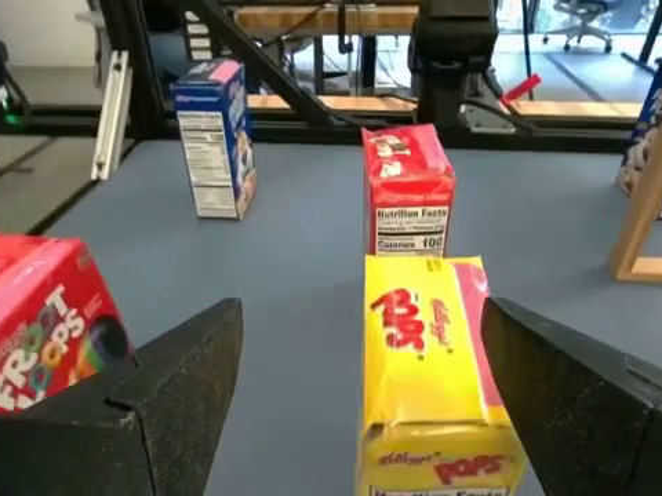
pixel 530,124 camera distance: 52.1 centimeters
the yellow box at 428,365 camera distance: 12.0 centimeters
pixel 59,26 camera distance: 344.9 centimeters
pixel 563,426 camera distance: 7.7 centimeters
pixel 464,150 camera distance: 52.1 centimeters
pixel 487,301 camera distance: 10.6 centimeters
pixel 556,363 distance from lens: 7.8 centimeters
